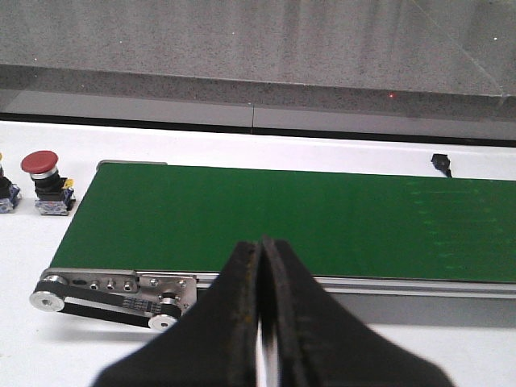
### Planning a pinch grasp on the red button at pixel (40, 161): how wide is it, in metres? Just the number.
0.037

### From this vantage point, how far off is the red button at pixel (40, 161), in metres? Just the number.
0.446

